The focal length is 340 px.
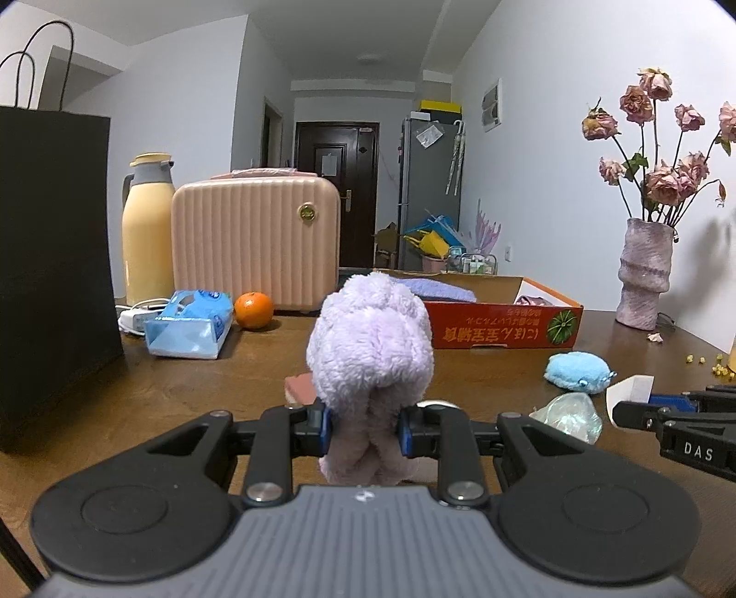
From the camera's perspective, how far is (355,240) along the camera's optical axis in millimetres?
4888

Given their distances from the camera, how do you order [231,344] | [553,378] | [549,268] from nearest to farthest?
[553,378] < [231,344] < [549,268]

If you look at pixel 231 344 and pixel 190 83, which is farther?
pixel 190 83

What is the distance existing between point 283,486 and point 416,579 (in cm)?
3.4

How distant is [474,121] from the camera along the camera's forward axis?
248.8 centimetres

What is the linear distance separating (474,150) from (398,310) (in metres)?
2.887

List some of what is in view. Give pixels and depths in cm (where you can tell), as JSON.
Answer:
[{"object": "yellow flask", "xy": [147, 230], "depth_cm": 54.9}, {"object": "pink case", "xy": [255, 239], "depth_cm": 54.9}, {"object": "blue tissue pack", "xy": [189, 329], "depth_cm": 39.5}, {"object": "fluffy lilac plush", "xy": [370, 350], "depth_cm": 10.6}, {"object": "black paper bag", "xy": [51, 267]}, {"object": "orange", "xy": [253, 311], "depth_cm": 50.7}]

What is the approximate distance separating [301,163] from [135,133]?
2.568 metres

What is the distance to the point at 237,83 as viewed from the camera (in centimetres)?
227.3

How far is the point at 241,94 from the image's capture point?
241.2 centimetres

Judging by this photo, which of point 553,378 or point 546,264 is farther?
point 546,264

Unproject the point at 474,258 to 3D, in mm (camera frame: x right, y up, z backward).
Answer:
(661, 301, -2026)

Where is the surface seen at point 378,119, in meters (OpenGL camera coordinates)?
(0.168, 2.648, -4.344)

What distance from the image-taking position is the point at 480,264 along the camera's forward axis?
200.5cm

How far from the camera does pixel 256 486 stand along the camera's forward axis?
62 millimetres

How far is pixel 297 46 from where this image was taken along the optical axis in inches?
112.93

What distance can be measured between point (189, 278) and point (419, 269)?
271.5cm

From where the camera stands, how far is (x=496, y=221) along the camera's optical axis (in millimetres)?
2130
